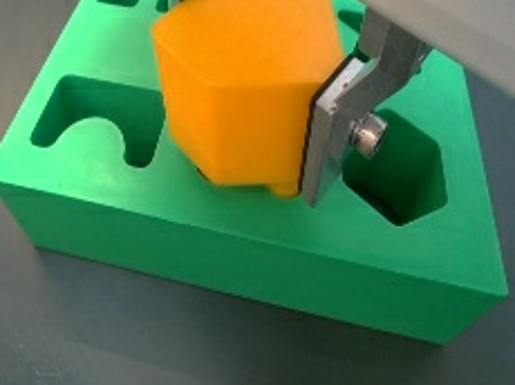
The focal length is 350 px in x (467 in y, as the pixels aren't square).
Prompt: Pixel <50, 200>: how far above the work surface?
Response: 1.7 inches

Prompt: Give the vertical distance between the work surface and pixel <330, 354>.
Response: 0.0 inches

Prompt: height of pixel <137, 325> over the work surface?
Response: 0.0 inches

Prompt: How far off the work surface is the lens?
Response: 7.0 inches

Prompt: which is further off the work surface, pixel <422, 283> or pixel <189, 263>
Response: Pixel <422, 283>

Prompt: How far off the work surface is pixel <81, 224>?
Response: 1.2 inches

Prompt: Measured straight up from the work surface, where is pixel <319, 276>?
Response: 1.4 inches

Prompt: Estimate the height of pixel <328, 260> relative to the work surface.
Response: 1.9 inches

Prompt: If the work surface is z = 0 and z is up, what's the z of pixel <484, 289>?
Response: 2.0 inches

